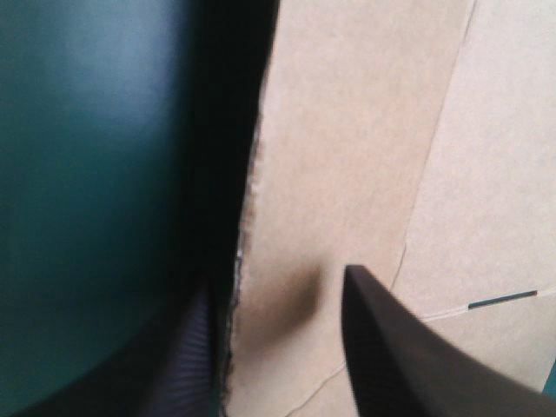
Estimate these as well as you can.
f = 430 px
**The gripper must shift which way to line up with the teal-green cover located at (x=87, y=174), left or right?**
The side of the gripper that the teal-green cover located at (x=87, y=174) is on is the left.

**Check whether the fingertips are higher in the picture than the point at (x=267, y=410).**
Yes.

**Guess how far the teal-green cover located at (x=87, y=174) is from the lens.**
From where the picture was taken, the teal-green cover located at (x=87, y=174) is about 11.3 cm away.

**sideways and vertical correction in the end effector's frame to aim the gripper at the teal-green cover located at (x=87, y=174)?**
In the gripper's frame, pointing the fingers straight at the teal-green cover located at (x=87, y=174) calls for a shift of 5.0 cm to the left and 3.5 cm up.

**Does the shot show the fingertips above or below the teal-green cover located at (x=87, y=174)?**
In the shot, the fingertips are below the teal-green cover located at (x=87, y=174).

